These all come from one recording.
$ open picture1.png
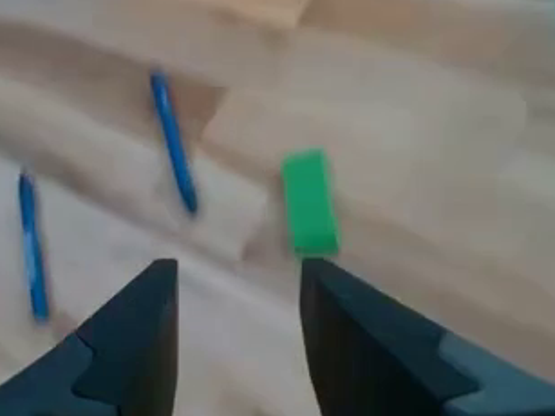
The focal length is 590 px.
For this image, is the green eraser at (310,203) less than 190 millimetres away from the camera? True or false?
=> false
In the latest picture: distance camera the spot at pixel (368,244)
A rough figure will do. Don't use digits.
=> two hundred sixty-six millimetres
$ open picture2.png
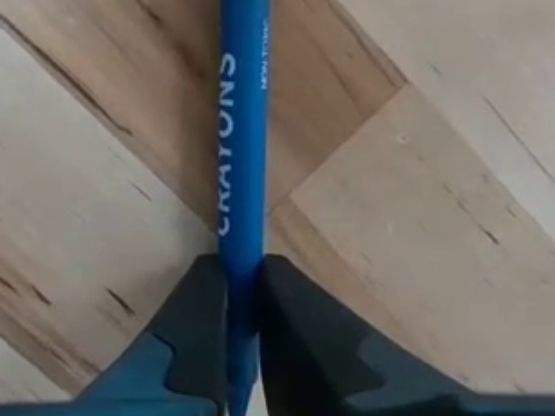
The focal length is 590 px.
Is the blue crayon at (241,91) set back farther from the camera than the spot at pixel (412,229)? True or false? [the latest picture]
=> false
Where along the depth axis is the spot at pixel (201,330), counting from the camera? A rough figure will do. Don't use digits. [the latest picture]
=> seventy-six millimetres
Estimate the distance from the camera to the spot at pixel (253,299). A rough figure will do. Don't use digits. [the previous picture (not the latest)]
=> two hundred seventy-one millimetres
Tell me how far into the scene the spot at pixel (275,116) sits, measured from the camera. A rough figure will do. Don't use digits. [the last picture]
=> one hundred one millimetres
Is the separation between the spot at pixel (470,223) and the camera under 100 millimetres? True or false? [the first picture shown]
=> false
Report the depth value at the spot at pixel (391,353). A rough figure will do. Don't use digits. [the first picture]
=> seventy-three millimetres
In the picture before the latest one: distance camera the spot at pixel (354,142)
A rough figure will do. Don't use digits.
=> two hundred eighty-two millimetres
